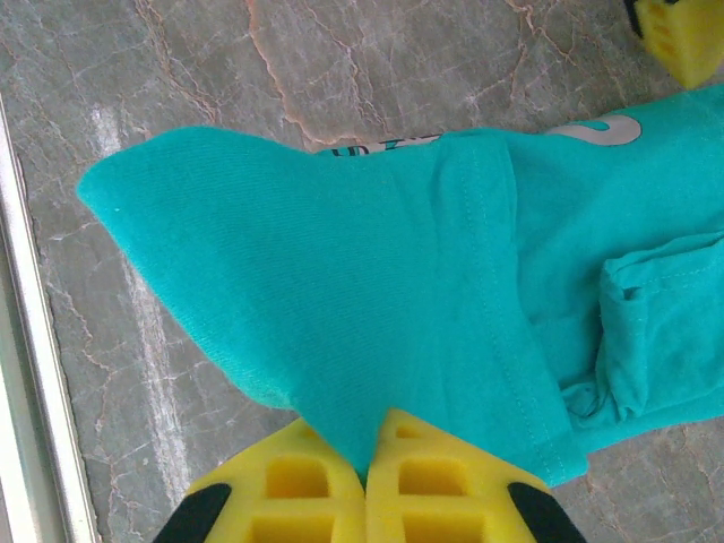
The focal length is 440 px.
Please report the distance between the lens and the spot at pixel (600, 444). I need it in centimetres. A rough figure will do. 20
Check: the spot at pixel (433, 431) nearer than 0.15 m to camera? yes
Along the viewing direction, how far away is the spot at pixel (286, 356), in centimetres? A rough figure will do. 7
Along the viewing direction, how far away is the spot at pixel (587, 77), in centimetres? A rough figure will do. 22
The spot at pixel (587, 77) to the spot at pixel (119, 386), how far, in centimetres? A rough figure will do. 26
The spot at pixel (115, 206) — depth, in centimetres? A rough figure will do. 7
